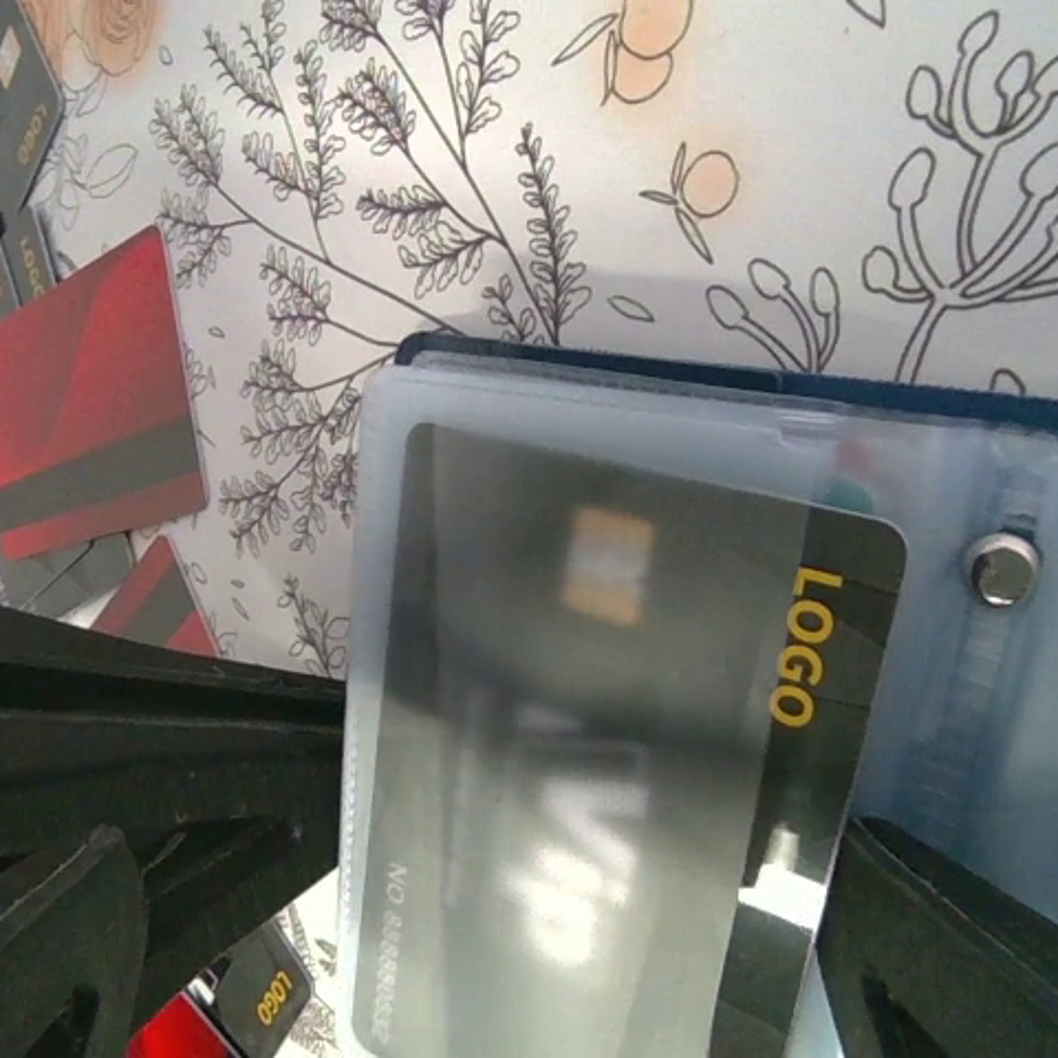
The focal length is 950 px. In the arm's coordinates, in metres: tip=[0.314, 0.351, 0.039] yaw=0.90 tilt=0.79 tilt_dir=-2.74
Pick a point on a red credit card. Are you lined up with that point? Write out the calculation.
Red credit card: at (78, 362)
Where the gripper would land if lowered vertically: (559, 838)
Error right in the picture ≈ -0.137 m
Error up in the picture ≈ 0.063 m
Picture right, in the arm's axes = (cos(yaw), sin(yaw)) = (cos(0.90), sin(0.90)) = (0.622, 0.783)
Picture up, in the arm's axes = (-sin(yaw), cos(yaw)) = (-0.783, 0.622)
Move = error right × picture right + error up × picture up = -0.137 × (0.622, 0.783) + 0.063 × (-0.783, 0.622) = (-0.135, -0.068) m
Target = tip + move = (0.314, 0.351) + (-0.135, -0.068) = (0.179, 0.283) m
Length of the move = √((-0.135)² + (-0.068)²) = 0.151 m
Lined up (within 0.02 m)? 0.151 ≥ 0.02, so no
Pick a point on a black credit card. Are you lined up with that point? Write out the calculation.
Black credit card: at (642, 618)
Where the gripper would land if lowered vertically: (559, 838)
Error right in the picture ≈ 0.010 m
Error up in the picture ≈ 0.026 m
Picture right, in the arm's axes = (cos(yaw), sin(yaw)) = (cos(0.90), sin(0.90)) = (0.622, 0.783)
Picture up, in the arm's axes = (-sin(yaw), cos(yaw)) = (-0.783, 0.622)
Move = error right × picture right + error up × picture up = 0.010 × (0.622, 0.783) + 0.026 × (-0.783, 0.622) = (-0.014, 0.024) m
Target = tip + move = (0.314, 0.351) + (-0.014, 0.024) = (0.300, 0.375) m
Length of the move = √((-0.014)² + 0.024²) = 0.028 m
Lined up (within 0.02 m)? 0.028 ≥ 0.02, so no
